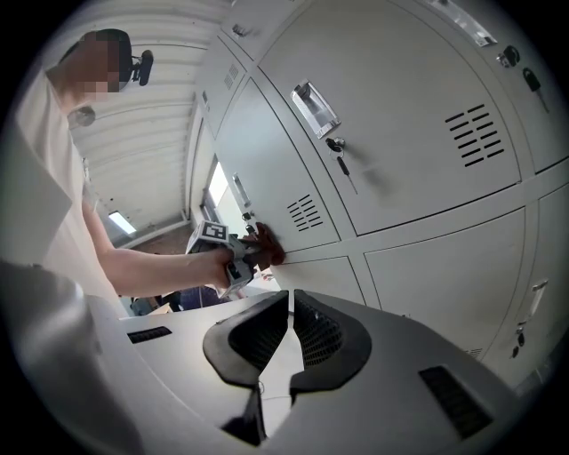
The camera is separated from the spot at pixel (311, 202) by 9.4 inches.
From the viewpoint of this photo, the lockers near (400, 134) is 4.5 inches away.
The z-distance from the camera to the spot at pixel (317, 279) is 11.7 inches.
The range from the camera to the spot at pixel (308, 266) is 11.9 inches.
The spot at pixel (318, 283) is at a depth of 11.8 inches.
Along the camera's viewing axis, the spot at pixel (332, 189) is 8.0 inches out.
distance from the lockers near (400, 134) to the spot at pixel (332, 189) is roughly 4.8 inches
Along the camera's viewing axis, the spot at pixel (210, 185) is 103.3 inches out.
